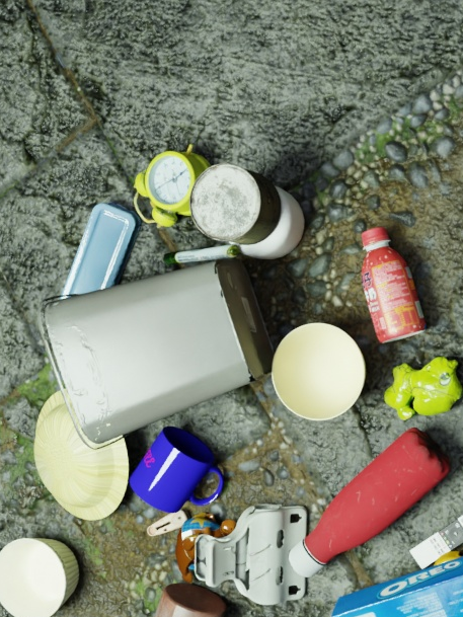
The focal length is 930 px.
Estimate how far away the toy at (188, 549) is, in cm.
123.4
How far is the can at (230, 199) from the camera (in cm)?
111.2
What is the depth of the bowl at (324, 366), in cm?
115.9
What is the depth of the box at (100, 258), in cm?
128.3
